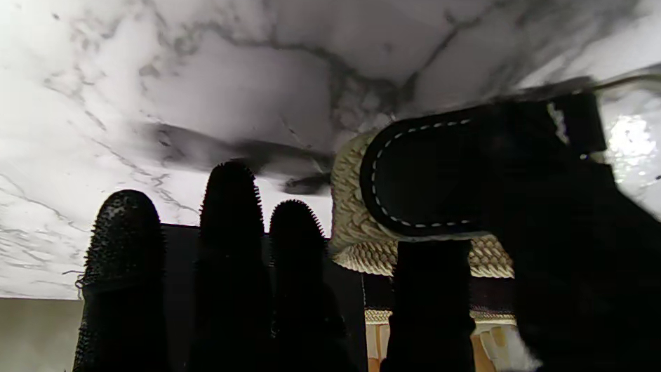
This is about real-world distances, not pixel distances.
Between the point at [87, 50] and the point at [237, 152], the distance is 54 mm.
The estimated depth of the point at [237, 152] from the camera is 129 mm.
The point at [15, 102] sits 99 mm from the camera.
